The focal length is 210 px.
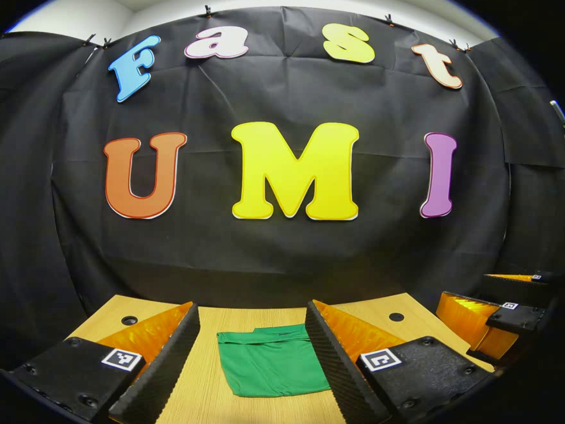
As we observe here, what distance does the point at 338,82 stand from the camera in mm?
408

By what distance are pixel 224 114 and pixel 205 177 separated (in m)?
0.17

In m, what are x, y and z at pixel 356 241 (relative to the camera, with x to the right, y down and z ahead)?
(0.176, 0.077, 0.461)

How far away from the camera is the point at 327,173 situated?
0.44 meters

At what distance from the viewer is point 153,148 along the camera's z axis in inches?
15.49

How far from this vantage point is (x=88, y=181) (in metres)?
0.37

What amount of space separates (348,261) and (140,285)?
1.905 ft

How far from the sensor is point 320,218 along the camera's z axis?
449 mm

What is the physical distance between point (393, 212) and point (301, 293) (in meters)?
0.33

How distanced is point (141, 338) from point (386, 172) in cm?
51.9

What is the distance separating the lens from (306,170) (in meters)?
0.43

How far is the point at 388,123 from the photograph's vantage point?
1.354 ft

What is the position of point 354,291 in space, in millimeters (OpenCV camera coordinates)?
(201, 242, 494)

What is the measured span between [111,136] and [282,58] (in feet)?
1.66

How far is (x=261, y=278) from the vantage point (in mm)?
485

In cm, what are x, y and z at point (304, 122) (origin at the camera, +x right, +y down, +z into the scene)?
(5.5, -22.9, 42.0)

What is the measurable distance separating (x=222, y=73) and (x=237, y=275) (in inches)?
22.40

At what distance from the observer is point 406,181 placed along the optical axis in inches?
16.94
